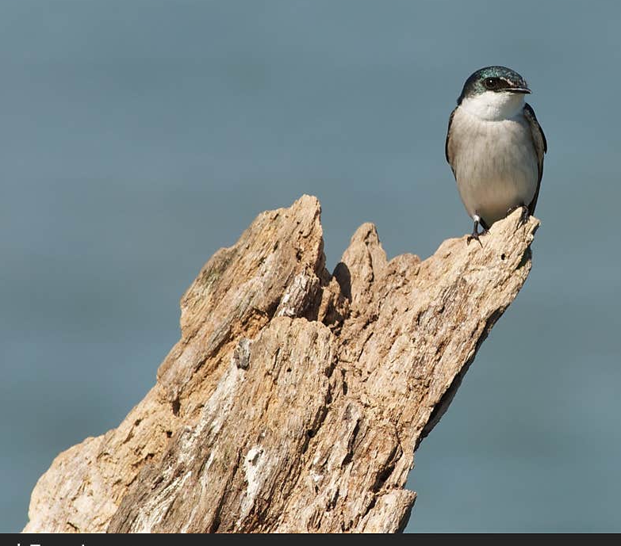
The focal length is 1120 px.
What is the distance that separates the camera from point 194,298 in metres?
12.9

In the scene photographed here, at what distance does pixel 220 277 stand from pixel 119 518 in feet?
10.2

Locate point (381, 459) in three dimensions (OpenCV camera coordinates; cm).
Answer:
(71, 186, 1115)

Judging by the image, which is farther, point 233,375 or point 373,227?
point 373,227

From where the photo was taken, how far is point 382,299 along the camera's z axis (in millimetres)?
13077

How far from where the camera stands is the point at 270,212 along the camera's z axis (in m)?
13.0

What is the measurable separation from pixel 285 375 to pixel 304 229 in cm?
201

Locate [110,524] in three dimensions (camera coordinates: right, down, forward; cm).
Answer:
(-203, 256, 1134)

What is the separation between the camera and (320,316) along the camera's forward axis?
41.6 ft

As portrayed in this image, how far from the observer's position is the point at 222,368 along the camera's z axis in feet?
40.8

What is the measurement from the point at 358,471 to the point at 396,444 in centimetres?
49

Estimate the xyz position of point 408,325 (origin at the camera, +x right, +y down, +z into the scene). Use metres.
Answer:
(1.08, 0.58, 12.32)

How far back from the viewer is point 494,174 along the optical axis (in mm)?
16062

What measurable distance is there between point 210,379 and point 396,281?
8.40 feet

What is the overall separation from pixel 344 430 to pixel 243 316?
2026 millimetres

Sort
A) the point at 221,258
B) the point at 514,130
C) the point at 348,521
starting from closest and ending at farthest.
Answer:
1. the point at 348,521
2. the point at 221,258
3. the point at 514,130

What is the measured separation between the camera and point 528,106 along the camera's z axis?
16602mm

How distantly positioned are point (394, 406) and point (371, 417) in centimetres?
42

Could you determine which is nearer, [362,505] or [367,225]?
[362,505]

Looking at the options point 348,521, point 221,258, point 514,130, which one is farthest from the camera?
point 514,130

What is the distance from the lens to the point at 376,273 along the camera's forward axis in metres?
13.6

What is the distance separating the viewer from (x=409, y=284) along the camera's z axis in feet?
43.4

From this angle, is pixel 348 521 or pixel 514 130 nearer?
pixel 348 521
